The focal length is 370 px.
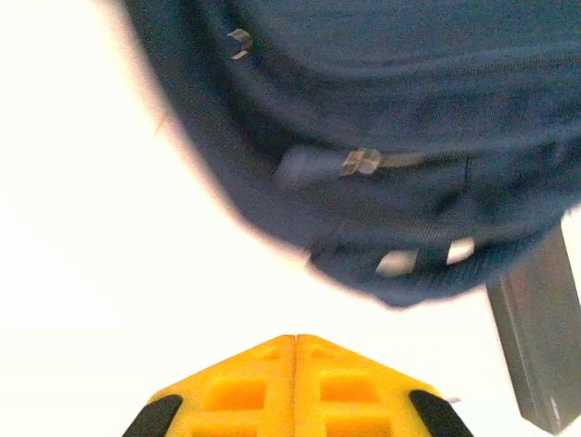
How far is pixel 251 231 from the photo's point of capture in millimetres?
224

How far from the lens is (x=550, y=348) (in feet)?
1.006

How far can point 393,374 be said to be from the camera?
0.230 ft

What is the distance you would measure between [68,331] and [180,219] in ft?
0.268

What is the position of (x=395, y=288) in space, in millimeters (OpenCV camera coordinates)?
(63, 42, 217)

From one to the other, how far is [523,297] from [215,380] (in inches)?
12.21

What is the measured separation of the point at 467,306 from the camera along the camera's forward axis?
0.947 feet

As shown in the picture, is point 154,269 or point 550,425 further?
point 550,425

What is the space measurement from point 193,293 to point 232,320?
29 millimetres

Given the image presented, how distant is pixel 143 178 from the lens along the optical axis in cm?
20.2

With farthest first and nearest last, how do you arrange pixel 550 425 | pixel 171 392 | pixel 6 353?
1. pixel 550 425
2. pixel 6 353
3. pixel 171 392

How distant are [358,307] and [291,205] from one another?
102mm

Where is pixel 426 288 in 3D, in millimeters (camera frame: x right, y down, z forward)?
(82, 42, 219)

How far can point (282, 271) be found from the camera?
232 millimetres

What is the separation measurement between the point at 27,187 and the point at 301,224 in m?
0.141

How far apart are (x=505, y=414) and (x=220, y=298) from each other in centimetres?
26.7

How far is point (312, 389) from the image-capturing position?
66 mm

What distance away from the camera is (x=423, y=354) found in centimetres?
27.4

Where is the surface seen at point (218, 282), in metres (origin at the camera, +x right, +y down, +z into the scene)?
(-0.043, 0.038, 0.218)

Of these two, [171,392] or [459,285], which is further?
[459,285]

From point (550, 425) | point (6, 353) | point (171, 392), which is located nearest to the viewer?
point (171, 392)

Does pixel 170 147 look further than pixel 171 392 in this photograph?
Yes

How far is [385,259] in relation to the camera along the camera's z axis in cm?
21.3
